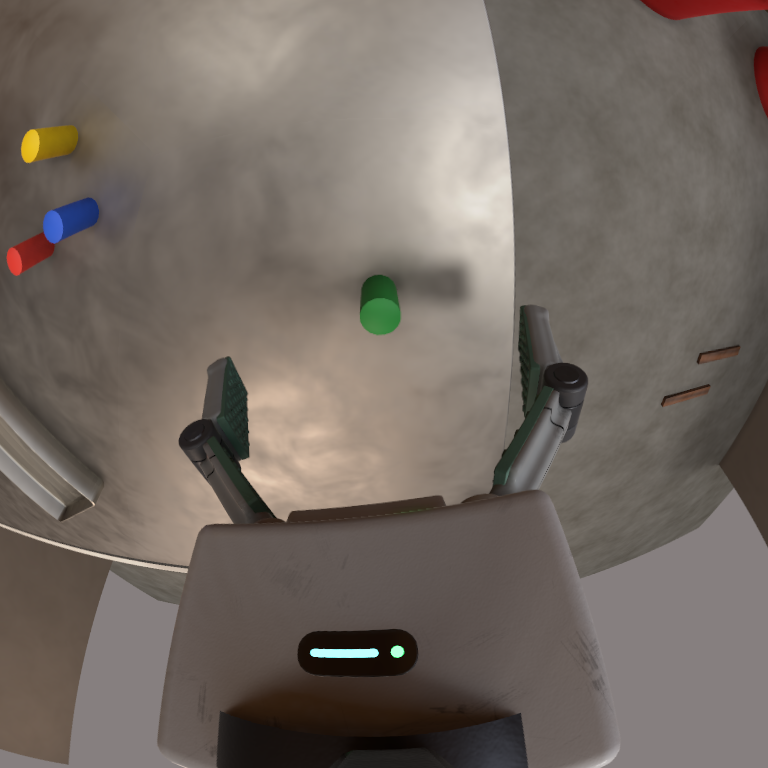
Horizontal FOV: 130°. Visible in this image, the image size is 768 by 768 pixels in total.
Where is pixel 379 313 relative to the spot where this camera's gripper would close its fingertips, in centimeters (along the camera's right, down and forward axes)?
(0.2, -1.7, 0.0)

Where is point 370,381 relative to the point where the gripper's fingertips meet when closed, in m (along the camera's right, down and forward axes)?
(-0.004, 0.014, 0.069)

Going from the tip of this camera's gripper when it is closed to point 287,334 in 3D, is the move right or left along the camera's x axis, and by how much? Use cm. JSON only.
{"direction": "left", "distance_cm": 5.5}

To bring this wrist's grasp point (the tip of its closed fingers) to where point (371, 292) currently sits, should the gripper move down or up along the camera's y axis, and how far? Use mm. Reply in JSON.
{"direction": "up", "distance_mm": 29}

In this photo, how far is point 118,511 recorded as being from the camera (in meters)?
0.35

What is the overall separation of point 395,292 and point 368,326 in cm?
2.6

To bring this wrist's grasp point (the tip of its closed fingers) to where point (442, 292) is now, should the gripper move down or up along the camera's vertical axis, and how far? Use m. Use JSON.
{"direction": "up", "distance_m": 0.037}

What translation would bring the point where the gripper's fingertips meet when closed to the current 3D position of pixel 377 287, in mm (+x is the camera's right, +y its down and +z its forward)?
(1, -32, 8)

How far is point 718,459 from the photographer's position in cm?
188.2

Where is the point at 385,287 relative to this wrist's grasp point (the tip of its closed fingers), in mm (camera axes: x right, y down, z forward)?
(5, -33, 9)

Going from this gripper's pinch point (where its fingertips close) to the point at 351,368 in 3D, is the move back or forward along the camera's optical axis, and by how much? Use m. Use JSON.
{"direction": "forward", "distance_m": 0.062}

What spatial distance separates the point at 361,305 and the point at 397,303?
1.8 centimetres

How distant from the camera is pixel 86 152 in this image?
0.369ft

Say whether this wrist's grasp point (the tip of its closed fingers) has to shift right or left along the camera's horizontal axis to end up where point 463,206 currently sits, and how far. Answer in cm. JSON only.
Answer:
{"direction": "right", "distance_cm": 4.6}

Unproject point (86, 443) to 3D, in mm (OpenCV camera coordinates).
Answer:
(-320, 64, 262)

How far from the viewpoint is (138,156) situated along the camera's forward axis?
124mm

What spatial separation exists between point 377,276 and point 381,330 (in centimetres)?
3.7

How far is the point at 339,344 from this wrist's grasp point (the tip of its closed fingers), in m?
0.06

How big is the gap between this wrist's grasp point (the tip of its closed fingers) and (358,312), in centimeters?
4.7

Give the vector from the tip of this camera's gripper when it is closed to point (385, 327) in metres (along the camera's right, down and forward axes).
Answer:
(0.005, -0.011, 0.004)
